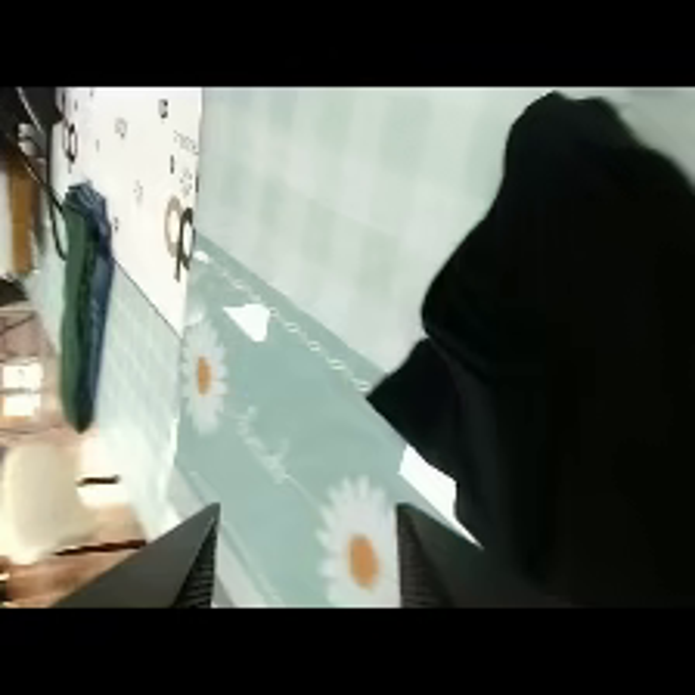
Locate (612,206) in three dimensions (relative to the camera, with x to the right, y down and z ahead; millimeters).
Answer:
(132, -77, 303)

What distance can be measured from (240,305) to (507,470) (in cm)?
38.7

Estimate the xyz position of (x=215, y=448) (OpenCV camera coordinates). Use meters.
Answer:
(-0.094, 0.068, 0.775)

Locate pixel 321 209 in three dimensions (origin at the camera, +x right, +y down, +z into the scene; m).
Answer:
(0.015, -0.133, 0.535)

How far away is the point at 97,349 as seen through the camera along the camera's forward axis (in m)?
1.264

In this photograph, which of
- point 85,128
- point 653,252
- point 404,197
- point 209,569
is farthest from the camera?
point 85,128

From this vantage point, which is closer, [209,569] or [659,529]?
[209,569]

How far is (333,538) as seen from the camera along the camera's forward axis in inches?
22.43

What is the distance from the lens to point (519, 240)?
0.345m

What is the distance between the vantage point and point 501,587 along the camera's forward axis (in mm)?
139

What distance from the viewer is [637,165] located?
11.60 inches

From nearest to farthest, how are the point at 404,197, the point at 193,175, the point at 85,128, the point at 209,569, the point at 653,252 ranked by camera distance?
1. the point at 209,569
2. the point at 653,252
3. the point at 404,197
4. the point at 193,175
5. the point at 85,128

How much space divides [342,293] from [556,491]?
0.237 meters

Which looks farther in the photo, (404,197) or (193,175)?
(193,175)

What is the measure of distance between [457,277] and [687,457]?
15.2 centimetres

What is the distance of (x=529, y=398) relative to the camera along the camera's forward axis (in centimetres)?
34.7

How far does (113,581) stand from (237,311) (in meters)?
0.568

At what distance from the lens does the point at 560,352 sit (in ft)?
1.089

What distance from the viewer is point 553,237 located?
32.9 cm

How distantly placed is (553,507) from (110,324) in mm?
939

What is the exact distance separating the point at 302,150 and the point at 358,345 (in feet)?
0.530

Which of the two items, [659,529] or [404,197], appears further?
[404,197]

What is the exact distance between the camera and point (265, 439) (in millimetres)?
667
